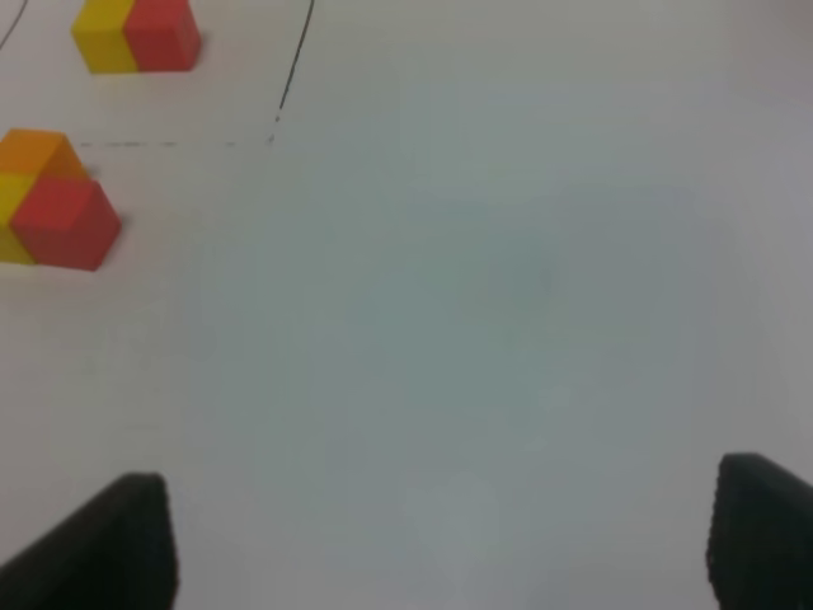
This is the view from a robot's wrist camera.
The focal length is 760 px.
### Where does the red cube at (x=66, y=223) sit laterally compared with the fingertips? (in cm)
Left 19.9 cm

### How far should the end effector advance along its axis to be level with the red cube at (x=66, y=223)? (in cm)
33.4 cm

